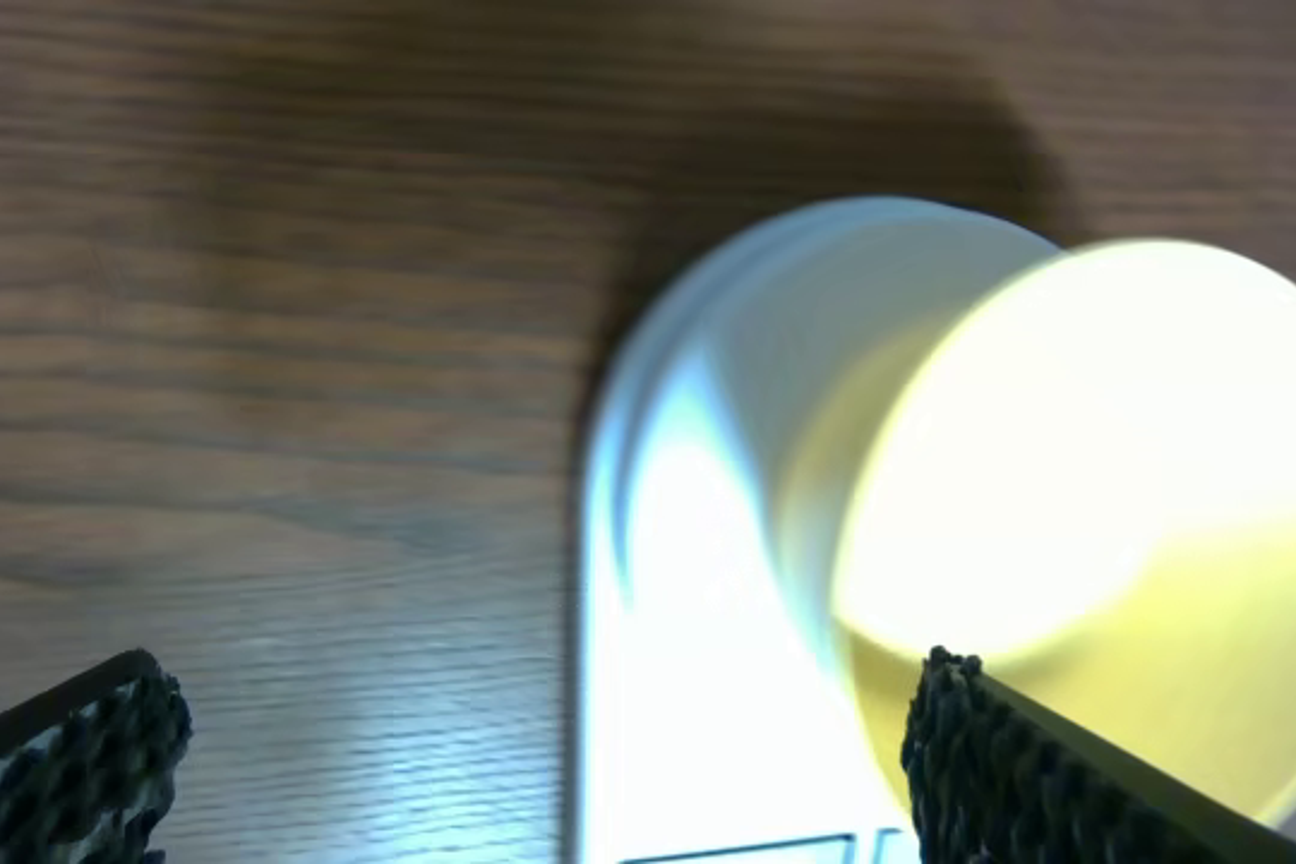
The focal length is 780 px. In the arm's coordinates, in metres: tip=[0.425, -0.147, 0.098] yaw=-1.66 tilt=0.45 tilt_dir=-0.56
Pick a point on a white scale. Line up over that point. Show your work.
White scale: pixel (690, 598)
Going straight down, the gripper lands at: (460, 543)
Error right in the picture ≈ 0.047 m
Error up in the picture ≈ -0.007 m
Picture right, in the arm's axes = (cos(yaw), sin(yaw)) = (cos(-1.66), sin(-1.66)) = (-0.089, -0.996)
Picture up, in the arm's axes = (-sin(yaw), cos(yaw)) = (0.996, -0.089)
Move = error right × picture right + error up × picture up = 0.047 × (-0.089, -0.996) + (-0.007) × (0.996, -0.089) = (-0.011, -0.046) m
Goal = tip + move = (0.425, -0.147) + (-0.011, -0.046) = (0.414, -0.193) m
Distance to move = √((-0.011)² + (-0.046)²) = 0.047 m
Lined up to begin with (within 0.02 m)? 0.047 ≥ 0.02, so no
